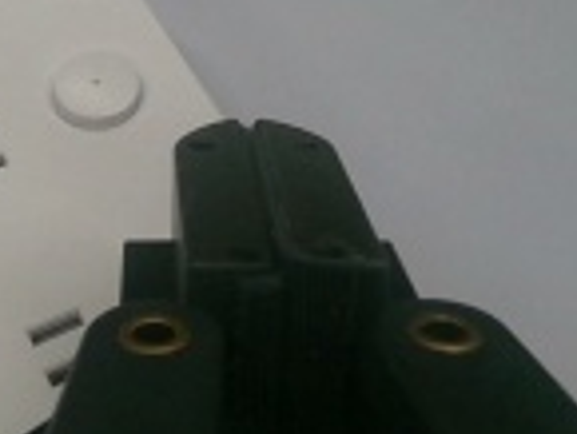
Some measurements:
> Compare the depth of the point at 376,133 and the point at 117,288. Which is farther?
point at 376,133
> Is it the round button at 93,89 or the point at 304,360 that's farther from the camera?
round button at 93,89
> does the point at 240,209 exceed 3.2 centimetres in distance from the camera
yes
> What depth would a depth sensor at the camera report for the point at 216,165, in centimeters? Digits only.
9
